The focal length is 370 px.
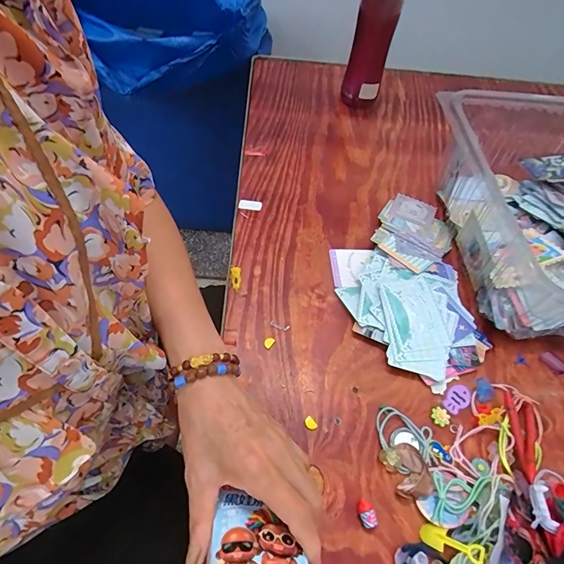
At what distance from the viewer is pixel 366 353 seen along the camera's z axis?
414 mm

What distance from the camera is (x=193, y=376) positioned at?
0.948ft

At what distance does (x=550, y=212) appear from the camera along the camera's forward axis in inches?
19.37

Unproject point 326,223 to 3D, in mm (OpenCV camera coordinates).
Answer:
(63, -83, 525)

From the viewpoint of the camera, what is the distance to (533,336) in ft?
1.380

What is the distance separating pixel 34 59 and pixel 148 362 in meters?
0.206

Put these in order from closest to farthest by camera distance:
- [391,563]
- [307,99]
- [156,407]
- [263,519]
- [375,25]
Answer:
[263,519] → [391,563] → [156,407] → [375,25] → [307,99]

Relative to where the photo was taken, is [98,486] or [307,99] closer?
[98,486]

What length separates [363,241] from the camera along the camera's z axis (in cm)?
50.9

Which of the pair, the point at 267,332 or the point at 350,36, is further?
the point at 350,36

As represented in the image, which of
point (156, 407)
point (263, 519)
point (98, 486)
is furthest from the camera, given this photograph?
point (156, 407)

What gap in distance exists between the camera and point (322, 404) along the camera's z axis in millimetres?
376

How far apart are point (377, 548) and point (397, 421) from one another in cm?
10.9

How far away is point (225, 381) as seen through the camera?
0.302 metres

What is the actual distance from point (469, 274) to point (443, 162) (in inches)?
9.14

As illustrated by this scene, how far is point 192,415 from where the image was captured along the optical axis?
279mm

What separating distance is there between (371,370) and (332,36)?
640 mm

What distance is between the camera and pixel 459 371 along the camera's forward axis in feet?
1.318

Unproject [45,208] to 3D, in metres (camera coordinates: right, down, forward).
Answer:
(-0.128, -0.040, 0.201)

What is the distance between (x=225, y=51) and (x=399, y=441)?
74.9 centimetres

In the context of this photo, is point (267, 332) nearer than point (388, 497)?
No

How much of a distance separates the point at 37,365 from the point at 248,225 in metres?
0.334

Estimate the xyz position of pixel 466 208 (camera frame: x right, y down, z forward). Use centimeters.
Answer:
(25.9, -10.3, 52.0)
